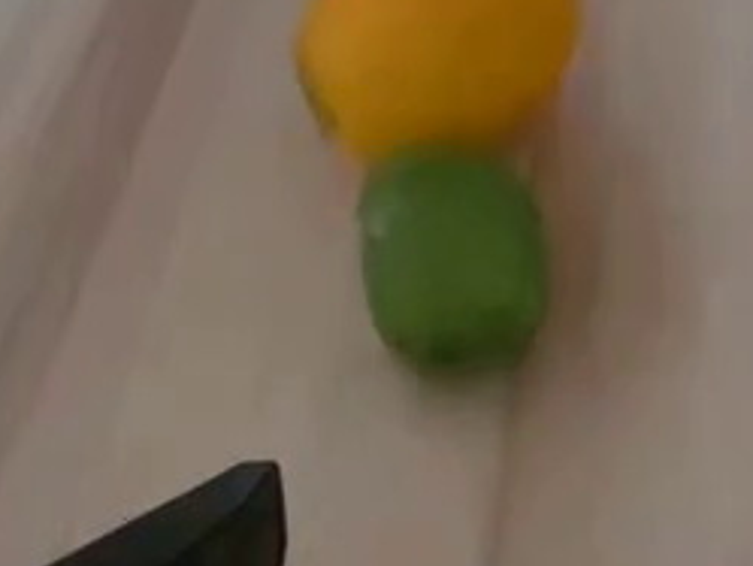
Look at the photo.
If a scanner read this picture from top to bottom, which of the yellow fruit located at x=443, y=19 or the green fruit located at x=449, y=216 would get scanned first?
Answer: the yellow fruit
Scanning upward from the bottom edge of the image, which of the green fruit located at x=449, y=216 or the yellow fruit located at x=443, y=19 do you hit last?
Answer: the yellow fruit
